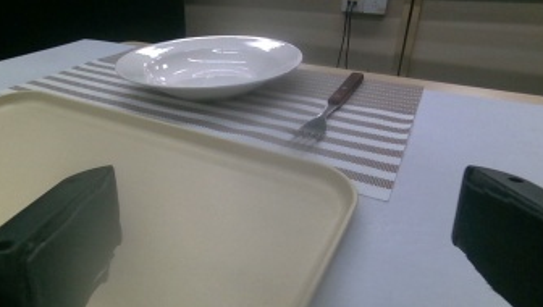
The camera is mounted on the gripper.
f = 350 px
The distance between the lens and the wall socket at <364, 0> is 140.3 centimetres.
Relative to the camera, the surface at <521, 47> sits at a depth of 130.1 centimetres.
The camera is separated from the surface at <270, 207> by 21.6 centimetres.
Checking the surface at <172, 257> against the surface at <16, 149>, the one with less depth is the surface at <172, 257>.
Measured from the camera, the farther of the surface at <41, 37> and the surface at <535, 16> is the surface at <535, 16>.
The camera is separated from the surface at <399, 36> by 142.9 centimetres.
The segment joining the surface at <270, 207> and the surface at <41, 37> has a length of 89.8 centimetres.
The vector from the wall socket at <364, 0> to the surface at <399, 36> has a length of 20.0 centimetres.
